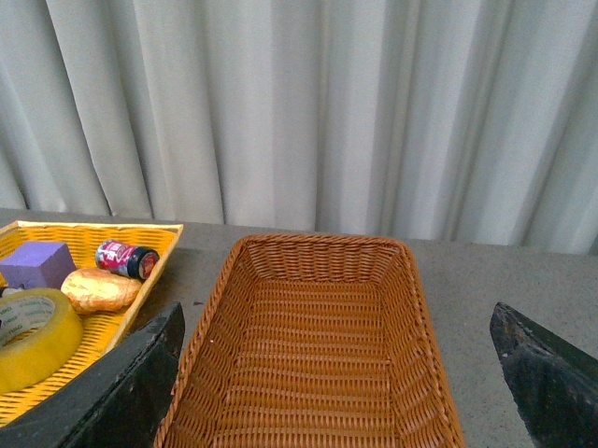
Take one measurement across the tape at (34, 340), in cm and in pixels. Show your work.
Real span ≈ 11.2 cm
Opposite edges: (41, 287), (41, 381)
Span in pixels = 381 - 287 = 94 px
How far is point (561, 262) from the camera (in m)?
0.60
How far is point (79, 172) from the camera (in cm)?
67.4
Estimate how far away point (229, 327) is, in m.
0.42
